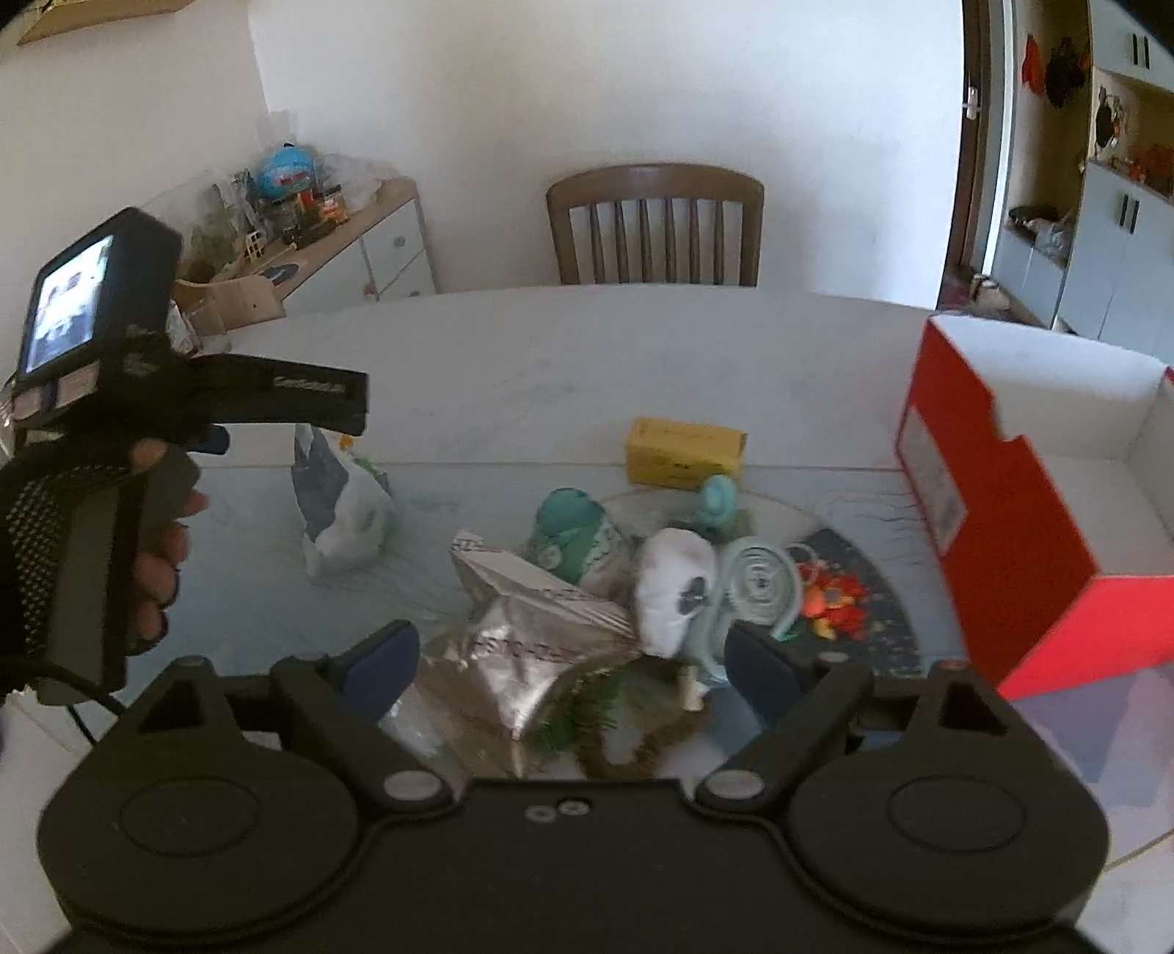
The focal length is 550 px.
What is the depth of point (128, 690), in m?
0.265
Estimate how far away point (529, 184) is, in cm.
109.8
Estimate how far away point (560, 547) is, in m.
0.253
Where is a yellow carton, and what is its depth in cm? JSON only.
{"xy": [679, 455], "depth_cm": 32.9}
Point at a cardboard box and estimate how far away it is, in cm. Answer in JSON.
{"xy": [1017, 488], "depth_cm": 19.6}
